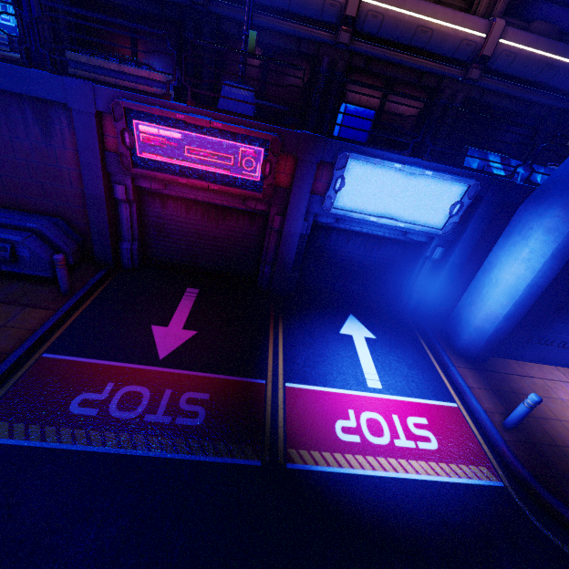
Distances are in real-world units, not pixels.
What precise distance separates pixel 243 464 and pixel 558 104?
1683 centimetres

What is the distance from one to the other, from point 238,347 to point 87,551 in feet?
13.9

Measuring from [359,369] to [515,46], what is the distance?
1268 centimetres

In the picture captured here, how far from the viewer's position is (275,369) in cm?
699

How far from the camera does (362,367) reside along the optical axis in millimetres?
7621

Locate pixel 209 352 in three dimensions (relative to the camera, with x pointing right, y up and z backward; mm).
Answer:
(-1806, -1637, -7036)

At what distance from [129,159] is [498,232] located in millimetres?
10476

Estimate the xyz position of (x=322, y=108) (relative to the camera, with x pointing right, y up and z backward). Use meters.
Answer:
(1.57, 7.26, -12.03)

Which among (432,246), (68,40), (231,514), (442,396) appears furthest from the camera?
(68,40)

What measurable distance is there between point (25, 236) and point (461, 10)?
15761 millimetres

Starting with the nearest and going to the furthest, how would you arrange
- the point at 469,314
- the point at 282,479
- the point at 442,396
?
the point at 282,479, the point at 442,396, the point at 469,314

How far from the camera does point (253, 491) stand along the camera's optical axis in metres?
4.74

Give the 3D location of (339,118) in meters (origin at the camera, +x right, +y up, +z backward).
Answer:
(1.50, 4.47, -7.89)

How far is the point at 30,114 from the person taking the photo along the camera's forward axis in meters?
7.02

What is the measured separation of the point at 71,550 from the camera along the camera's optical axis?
3.78 metres

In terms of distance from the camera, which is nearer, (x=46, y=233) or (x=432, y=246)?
(x=46, y=233)

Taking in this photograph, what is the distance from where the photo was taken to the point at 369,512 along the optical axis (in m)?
4.82

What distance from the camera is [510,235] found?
24.4ft

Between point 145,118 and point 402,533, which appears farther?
point 145,118

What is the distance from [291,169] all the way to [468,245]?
5688mm

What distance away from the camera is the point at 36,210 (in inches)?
324

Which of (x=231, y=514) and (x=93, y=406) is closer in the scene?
(x=231, y=514)

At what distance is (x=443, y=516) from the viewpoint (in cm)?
498
